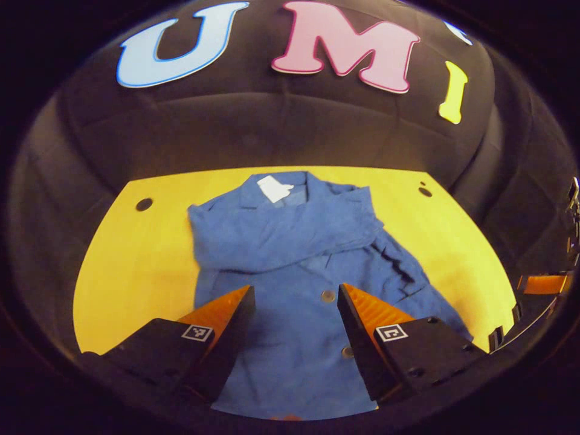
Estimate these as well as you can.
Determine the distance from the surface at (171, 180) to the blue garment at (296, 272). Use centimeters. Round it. Approximately 46 cm.
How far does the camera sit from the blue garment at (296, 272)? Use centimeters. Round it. 29 cm or so.
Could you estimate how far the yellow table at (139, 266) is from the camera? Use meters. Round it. Depth: 0.29 m.
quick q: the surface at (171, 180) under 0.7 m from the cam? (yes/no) yes
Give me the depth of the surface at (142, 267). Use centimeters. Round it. Roughly 29 cm from the viewpoint.
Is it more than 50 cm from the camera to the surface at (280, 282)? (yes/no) no
